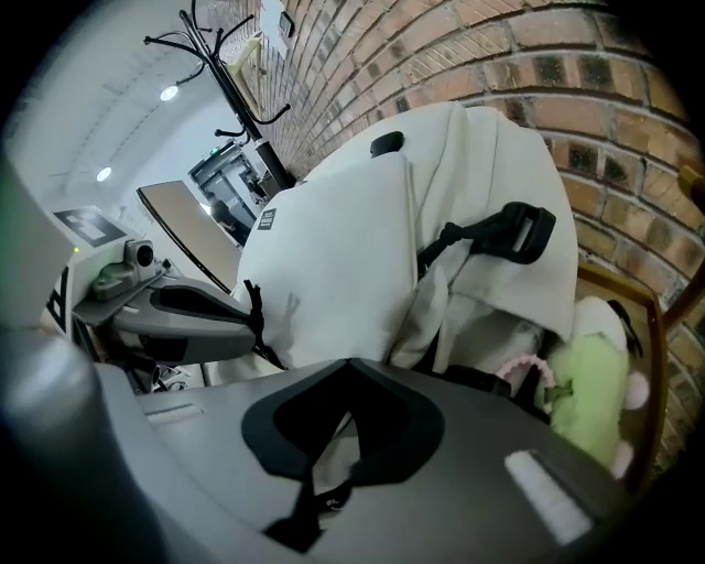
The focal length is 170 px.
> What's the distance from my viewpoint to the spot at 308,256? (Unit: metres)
0.125
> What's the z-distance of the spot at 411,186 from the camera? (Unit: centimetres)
8.3
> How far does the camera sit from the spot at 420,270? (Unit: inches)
3.2
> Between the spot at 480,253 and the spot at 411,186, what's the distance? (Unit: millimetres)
54
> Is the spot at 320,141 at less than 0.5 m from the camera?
No
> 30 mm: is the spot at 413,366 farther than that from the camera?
Yes
